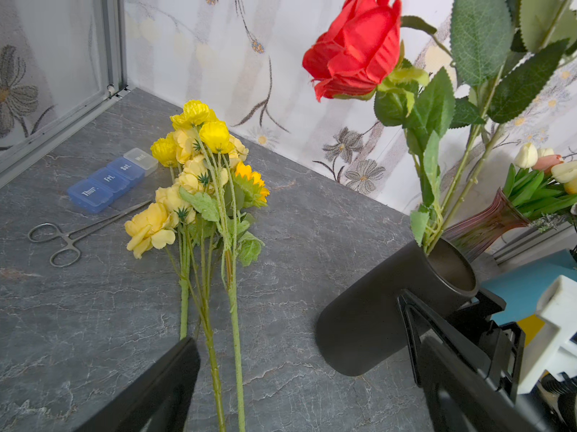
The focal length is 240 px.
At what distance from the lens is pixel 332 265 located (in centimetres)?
44.6

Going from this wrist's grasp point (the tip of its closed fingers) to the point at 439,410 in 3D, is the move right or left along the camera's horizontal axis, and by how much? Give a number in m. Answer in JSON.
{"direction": "right", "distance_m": 0.044}

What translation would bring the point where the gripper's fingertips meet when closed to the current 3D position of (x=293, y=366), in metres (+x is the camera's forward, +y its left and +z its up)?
(0.222, -0.001, -0.135)

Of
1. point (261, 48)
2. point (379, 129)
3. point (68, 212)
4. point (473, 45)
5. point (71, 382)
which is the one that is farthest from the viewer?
point (379, 129)

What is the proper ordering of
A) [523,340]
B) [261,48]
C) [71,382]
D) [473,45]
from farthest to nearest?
[261,48], [71,382], [523,340], [473,45]

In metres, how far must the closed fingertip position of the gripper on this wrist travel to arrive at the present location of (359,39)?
0.170

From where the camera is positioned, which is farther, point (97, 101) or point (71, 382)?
point (97, 101)

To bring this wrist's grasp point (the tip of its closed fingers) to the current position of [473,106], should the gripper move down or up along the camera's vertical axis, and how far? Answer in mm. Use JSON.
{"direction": "up", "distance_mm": 128}

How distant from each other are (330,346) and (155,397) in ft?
0.943

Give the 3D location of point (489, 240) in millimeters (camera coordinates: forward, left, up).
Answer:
(500, -442, -51)

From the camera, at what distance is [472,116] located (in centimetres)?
17.2

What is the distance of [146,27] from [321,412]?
0.656m

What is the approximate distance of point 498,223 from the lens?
47.6 cm

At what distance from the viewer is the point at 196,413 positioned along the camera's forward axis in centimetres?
25.6

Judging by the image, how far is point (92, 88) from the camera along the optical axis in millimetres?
488

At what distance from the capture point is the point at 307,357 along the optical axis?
1.087 ft

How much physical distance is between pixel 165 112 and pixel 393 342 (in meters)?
0.542

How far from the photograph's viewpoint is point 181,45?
0.481 m

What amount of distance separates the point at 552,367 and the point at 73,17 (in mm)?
709

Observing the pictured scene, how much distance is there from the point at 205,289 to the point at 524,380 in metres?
0.302

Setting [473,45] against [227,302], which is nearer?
[473,45]

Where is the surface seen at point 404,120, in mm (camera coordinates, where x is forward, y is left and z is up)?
(180, -90, 70)

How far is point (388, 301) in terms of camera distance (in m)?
0.244

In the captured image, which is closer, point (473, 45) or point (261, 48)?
point (473, 45)

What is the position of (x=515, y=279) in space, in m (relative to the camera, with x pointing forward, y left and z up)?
(0.488, -0.491, -0.130)

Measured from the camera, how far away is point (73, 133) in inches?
15.37

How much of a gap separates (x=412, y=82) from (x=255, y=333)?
31.2cm
